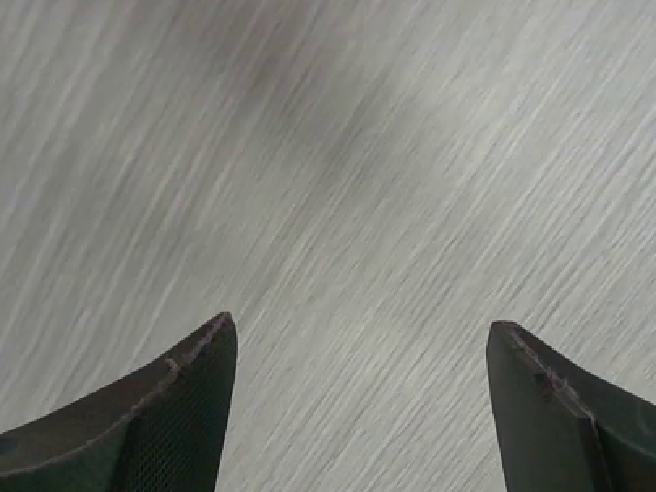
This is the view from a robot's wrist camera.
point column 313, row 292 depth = 263 mm
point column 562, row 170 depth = 246 mm
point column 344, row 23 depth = 234 mm
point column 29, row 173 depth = 254 mm
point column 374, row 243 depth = 257 mm
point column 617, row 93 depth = 237 mm
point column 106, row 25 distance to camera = 238 mm
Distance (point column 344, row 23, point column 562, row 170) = 102 mm
